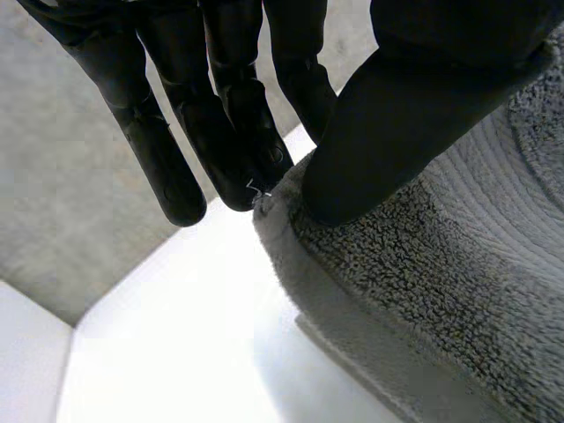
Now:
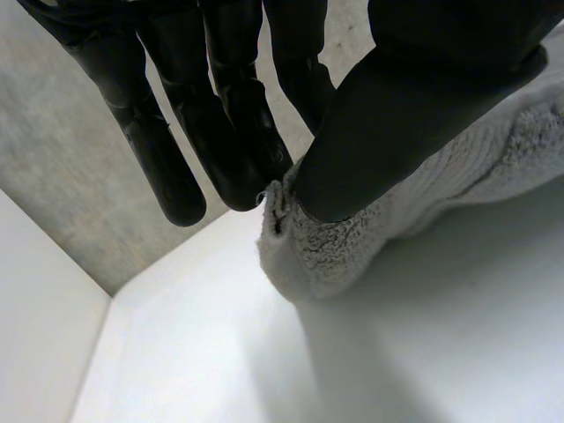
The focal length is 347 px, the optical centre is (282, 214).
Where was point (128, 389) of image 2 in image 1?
out of view
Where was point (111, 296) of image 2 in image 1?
[73, 326]
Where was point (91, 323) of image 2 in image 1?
[53, 361]
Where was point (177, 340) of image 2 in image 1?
[149, 370]
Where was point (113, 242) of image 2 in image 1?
[68, 270]
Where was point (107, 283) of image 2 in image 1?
[68, 313]
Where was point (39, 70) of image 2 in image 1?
out of view
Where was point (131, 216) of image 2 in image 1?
[85, 240]
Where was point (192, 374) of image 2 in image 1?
[168, 405]
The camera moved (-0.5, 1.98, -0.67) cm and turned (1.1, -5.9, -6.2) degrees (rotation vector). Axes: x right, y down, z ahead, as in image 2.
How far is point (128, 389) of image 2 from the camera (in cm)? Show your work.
Match in image 1: out of view, so can't triangulate
Estimated depth ≈ 38.1 cm
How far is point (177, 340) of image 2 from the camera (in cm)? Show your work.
Match in image 1: (149, 370)
Lens distortion: small
Corrected for the turn = (149, 370) rotated by (-1.1, 5.9, 6.2) degrees = (172, 359)
Parallax in y = 359 - 340 = 19 px
Pixels from centre = 359 - 214 = 145 px
Depth = (focal length × move down - pixels from centre × move ahead) / parallax = (347 × 1.98 - 145 × (-0.67)) / 19 = (687.06 - (-97.15)) / 19 = 784.21 / 19 = 41.3 cm
